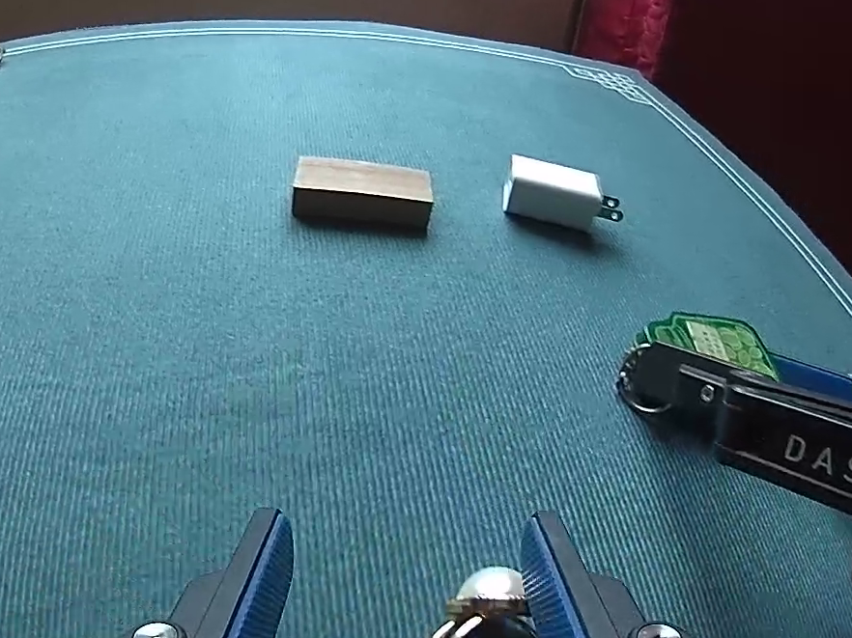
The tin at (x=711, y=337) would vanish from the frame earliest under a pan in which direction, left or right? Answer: left
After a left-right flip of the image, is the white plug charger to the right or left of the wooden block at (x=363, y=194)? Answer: left
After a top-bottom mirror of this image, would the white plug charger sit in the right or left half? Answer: right
